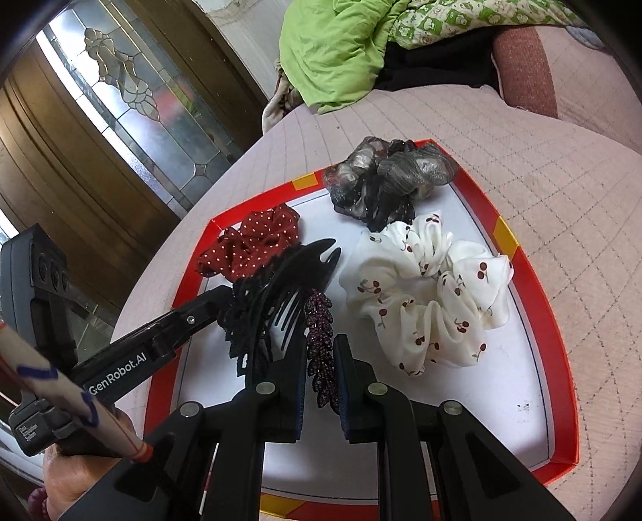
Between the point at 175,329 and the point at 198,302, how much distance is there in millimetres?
34

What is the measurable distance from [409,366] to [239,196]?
346 mm

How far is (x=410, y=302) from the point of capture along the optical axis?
4.33 inches

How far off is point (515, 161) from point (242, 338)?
0.28 m

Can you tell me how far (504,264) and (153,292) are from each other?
406 millimetres

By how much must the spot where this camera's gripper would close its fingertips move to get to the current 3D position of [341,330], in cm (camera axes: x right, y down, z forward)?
(1.3, -0.5, 1.6)

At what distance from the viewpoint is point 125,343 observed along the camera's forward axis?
79 millimetres

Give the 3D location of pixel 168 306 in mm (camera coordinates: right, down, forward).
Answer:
(-183, 36, 263)

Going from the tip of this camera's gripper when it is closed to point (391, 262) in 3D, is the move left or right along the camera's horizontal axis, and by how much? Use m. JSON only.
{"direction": "right", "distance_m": 0.034}

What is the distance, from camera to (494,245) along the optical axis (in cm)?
12.5

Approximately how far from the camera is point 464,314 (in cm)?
9.2

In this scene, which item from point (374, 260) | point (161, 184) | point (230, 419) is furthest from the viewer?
point (161, 184)

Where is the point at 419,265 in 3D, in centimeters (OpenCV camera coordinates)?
(5.0, -0.6, 11.3)

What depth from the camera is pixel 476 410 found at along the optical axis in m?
0.09

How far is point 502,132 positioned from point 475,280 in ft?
0.86

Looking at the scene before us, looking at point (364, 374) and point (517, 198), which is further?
point (517, 198)

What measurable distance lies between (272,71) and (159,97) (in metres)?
0.47

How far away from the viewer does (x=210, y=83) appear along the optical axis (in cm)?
63.3

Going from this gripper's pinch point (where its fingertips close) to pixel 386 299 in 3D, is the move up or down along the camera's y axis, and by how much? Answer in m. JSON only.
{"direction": "up", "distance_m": 0.026}

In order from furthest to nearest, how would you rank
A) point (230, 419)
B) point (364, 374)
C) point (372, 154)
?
point (372, 154) → point (364, 374) → point (230, 419)

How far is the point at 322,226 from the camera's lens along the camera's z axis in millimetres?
208

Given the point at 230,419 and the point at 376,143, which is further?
the point at 376,143

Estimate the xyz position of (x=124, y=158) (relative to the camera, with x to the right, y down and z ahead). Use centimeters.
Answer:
(-60.4, -37.4, 53.3)

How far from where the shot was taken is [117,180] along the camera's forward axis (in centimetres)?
53.3

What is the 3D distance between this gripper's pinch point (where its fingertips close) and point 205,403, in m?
0.10

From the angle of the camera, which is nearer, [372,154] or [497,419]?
[497,419]

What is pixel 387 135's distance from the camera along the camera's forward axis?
27.8cm
